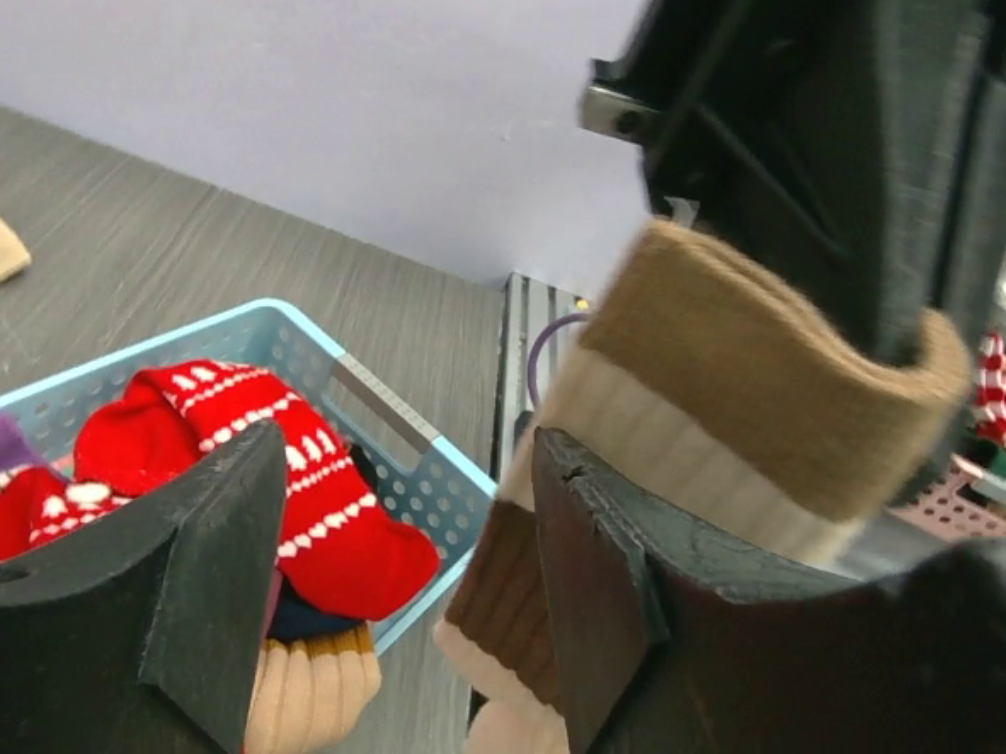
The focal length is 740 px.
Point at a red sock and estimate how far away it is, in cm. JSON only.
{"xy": [135, 448], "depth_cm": 35.2}
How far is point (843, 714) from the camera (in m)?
0.045
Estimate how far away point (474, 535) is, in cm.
42.1
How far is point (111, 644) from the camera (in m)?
0.064
